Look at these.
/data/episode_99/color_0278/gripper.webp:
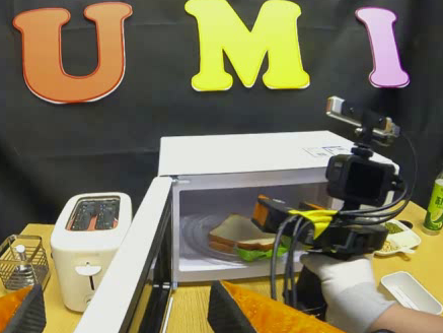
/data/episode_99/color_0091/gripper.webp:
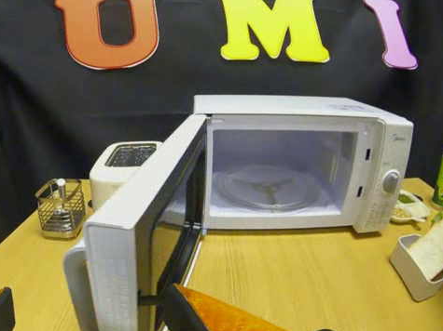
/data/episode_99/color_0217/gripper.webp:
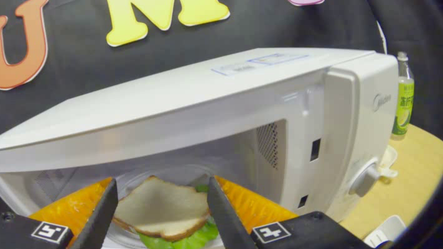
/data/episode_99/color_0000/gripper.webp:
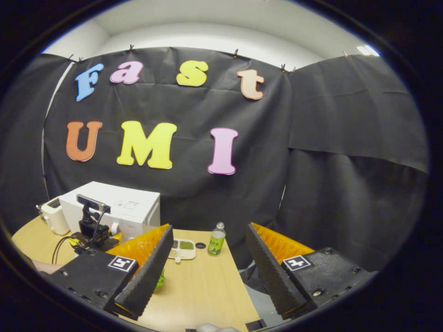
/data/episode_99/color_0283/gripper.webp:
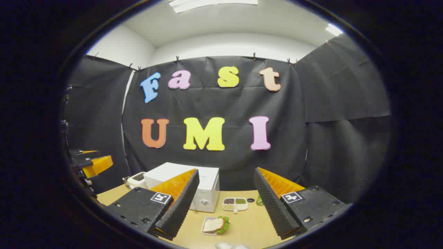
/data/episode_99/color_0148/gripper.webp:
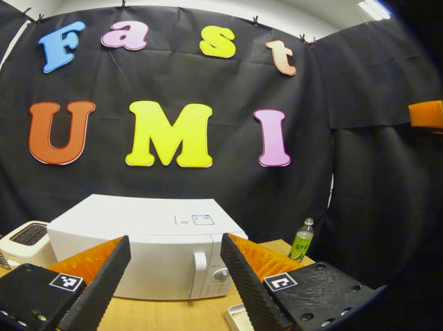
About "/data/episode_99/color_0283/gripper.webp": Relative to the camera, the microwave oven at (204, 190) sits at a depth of 42.4 cm.
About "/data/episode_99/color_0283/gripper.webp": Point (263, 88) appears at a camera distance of 86.1 cm.
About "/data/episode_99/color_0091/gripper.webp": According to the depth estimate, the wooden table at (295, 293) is 39.2 cm from the camera.
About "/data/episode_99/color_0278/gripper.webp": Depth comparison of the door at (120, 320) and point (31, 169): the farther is point (31, 169).
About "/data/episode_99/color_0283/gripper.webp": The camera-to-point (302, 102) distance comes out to 79.2 cm.
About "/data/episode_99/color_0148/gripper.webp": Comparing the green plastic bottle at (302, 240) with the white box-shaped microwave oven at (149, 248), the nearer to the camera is the white box-shaped microwave oven.
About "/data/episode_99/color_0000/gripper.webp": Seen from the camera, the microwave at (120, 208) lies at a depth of 42.2 cm.
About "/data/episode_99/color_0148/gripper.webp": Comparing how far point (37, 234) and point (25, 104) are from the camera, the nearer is point (37, 234).
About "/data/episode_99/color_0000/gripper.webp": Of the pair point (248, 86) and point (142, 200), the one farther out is point (248, 86).
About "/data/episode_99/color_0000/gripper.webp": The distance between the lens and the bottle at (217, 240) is 52.6 cm.
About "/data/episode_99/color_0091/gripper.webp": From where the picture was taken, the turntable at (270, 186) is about 62.6 cm away.
